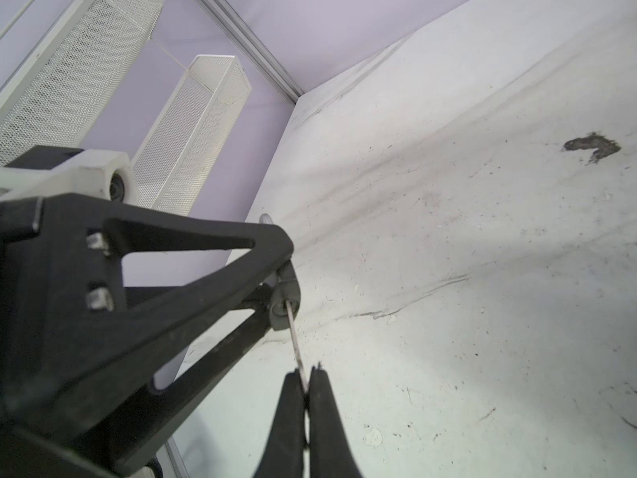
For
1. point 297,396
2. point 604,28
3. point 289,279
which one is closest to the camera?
point 297,396

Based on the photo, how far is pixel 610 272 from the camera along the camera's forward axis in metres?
0.184

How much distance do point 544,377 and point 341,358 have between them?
0.530 ft

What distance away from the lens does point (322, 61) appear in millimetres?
597

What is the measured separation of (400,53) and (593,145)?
12.99 inches

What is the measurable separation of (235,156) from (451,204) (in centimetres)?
48.9

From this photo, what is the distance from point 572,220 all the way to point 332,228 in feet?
0.793

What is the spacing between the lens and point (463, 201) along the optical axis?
26.9cm

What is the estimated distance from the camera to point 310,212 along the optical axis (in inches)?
17.04

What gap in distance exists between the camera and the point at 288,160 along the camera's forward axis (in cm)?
56.3

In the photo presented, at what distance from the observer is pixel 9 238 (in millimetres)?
68

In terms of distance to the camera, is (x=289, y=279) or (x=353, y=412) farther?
(x=353, y=412)

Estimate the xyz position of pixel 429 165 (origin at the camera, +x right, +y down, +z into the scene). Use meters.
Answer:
(0.127, -0.080, 0.314)

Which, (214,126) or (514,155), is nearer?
(514,155)

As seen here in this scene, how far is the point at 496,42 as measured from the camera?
0.324 meters

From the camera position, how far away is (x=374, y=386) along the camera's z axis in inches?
9.91

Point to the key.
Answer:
[294,335]

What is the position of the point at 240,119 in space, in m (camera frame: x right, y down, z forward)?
(-0.186, -0.264, 0.615)
